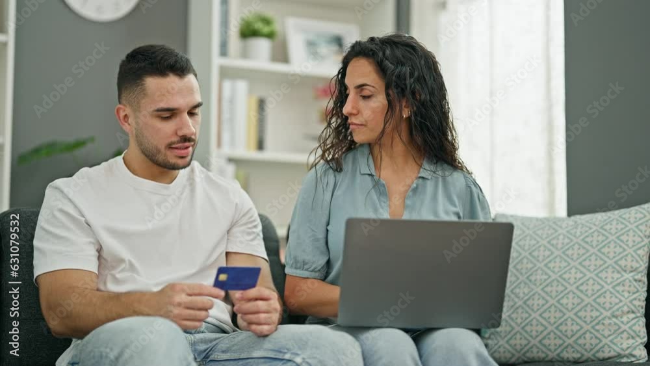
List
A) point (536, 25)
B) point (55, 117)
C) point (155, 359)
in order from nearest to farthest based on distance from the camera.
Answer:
1. point (155, 359)
2. point (536, 25)
3. point (55, 117)

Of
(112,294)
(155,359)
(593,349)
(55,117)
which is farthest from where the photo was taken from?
(55,117)

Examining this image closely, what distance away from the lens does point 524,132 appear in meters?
2.62

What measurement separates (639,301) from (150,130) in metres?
1.30

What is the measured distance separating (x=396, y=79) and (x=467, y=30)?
1.41 metres

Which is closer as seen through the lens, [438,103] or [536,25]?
[438,103]

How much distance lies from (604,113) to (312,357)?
4.51 ft

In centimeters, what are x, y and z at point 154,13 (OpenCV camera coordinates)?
(-80, -79, 324)

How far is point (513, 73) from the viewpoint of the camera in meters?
2.70

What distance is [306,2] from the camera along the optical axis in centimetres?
345

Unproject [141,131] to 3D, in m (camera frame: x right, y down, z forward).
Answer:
(-0.45, -0.13, 1.69)

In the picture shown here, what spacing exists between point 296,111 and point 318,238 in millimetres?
1830

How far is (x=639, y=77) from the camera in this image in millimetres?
2072

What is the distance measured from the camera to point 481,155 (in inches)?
114

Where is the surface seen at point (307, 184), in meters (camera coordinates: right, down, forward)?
(-0.04, 0.00, 1.70)

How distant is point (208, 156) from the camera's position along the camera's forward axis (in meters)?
3.00

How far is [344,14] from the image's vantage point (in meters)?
3.54

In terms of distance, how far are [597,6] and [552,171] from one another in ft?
1.92

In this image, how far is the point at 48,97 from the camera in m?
3.04

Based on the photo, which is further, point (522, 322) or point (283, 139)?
point (283, 139)

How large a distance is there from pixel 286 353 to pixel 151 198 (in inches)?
21.8

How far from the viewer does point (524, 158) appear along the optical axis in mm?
2615

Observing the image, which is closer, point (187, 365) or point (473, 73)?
point (187, 365)
